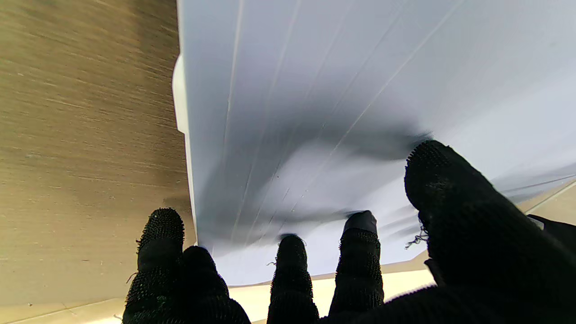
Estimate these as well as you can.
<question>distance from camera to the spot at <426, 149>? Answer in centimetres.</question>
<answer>Approximately 8.4 cm</answer>
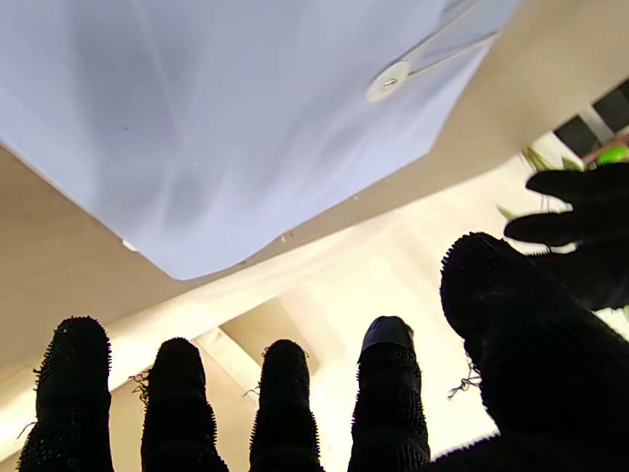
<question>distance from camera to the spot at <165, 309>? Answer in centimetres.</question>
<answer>Approximately 50.2 cm</answer>
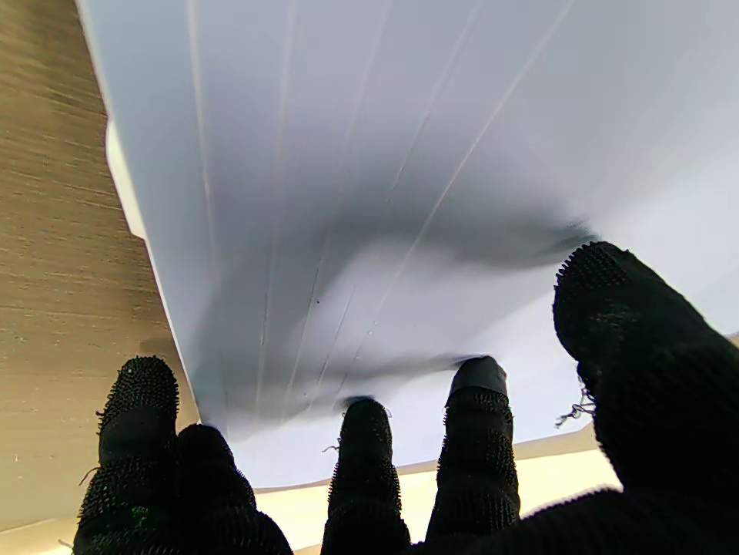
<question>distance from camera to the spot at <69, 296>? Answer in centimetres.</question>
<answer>Approximately 11.0 cm</answer>
